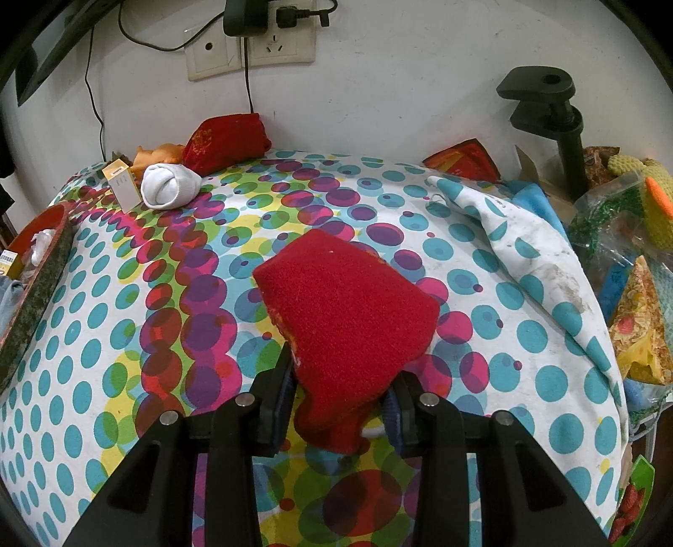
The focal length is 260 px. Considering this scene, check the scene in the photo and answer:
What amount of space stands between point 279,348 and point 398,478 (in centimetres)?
8.7

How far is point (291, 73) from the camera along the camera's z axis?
208 millimetres

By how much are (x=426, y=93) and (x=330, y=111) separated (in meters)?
0.107

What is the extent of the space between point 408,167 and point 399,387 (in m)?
0.253

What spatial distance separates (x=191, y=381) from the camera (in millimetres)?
115

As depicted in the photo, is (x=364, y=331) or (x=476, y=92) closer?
(x=364, y=331)

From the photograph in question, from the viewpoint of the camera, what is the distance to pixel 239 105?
245 mm

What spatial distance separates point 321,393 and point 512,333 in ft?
0.411

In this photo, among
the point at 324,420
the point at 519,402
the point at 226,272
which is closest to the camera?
the point at 324,420

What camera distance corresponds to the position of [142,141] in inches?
11.36

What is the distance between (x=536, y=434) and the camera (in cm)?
9.2

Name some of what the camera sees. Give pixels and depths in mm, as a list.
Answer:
- dotted cloth [125,336]: 127 mm
- red sock [348,311]: 93 mm

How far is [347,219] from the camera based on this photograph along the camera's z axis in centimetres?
19.8

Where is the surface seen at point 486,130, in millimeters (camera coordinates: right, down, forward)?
(165, -171, 212)

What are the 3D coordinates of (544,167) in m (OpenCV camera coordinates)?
(0.253, -0.143, 0.213)

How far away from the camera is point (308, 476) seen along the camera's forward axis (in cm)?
8.9

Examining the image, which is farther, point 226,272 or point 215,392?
point 226,272

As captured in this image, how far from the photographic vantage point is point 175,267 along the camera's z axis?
0.165 metres
